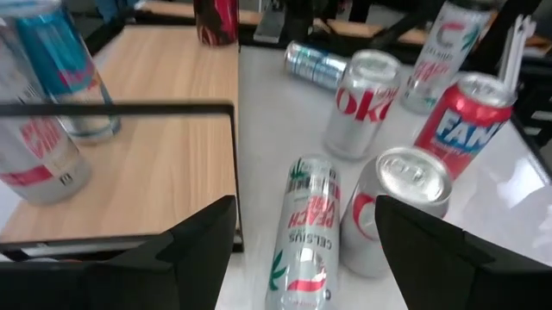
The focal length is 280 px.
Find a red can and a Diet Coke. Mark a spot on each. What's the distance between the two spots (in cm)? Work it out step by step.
Red can: pixel (472, 112), depth ≈ 26.9 cm
Diet Coke: pixel (371, 82), depth ≈ 28.3 cm
Offset across the image ≈ 9.9 cm
Depth offset = 28.3 - 26.9 = 1.4 cm
Straight-line distance = √(offset across the image² + depth offset²) = √(9.9² + 1.4²) = 10.0 cm
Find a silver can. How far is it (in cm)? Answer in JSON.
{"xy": [305, 261], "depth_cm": 21.2}
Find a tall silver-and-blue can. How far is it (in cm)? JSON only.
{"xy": [39, 18], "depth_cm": 20.7}
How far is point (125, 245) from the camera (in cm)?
24.6
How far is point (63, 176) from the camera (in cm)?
23.4
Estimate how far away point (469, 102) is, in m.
0.269
